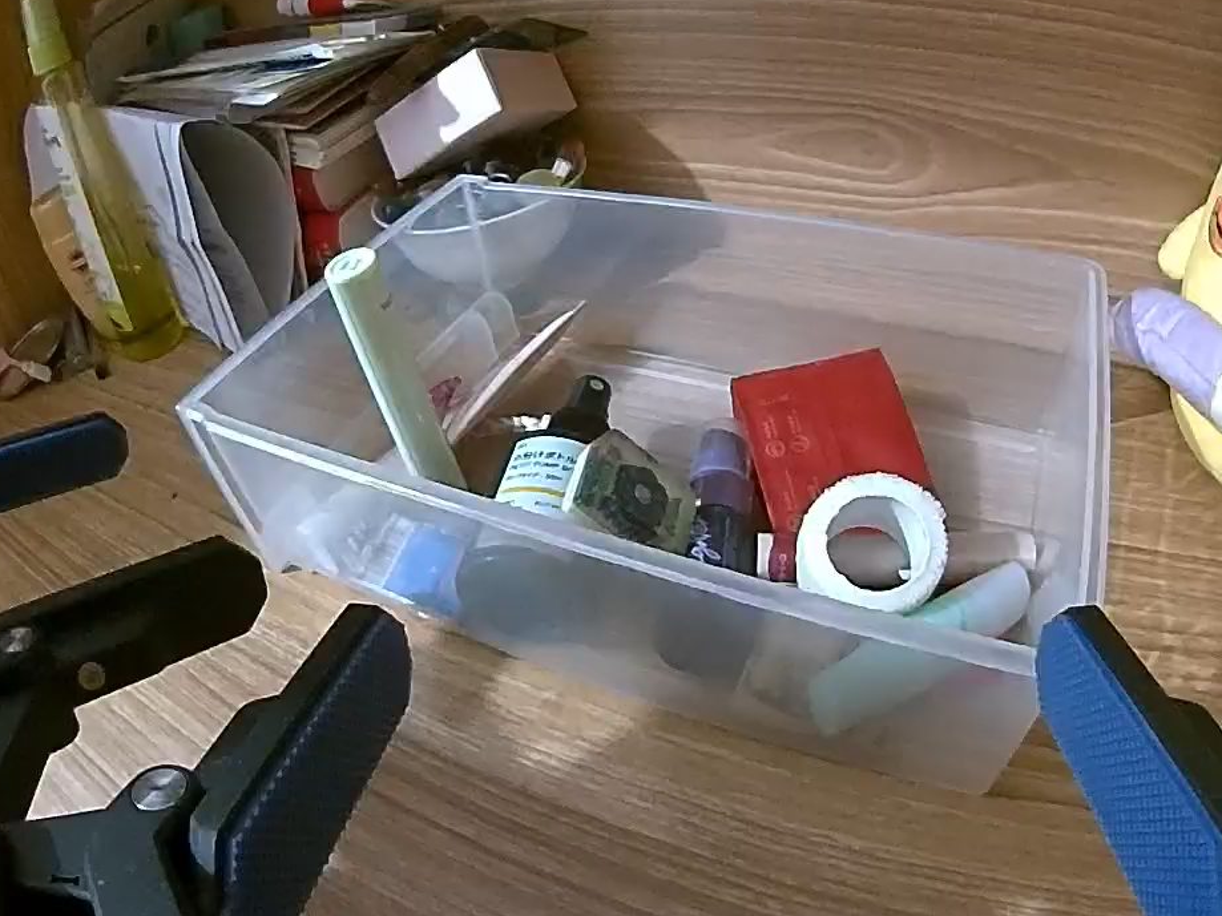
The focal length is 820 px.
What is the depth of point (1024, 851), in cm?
17.6
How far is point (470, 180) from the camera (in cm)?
32.6
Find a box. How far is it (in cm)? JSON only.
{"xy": [492, 92], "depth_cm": 33.7}
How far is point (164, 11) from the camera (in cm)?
40.8
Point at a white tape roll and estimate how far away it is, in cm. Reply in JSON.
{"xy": [868, 500], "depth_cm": 21.2}
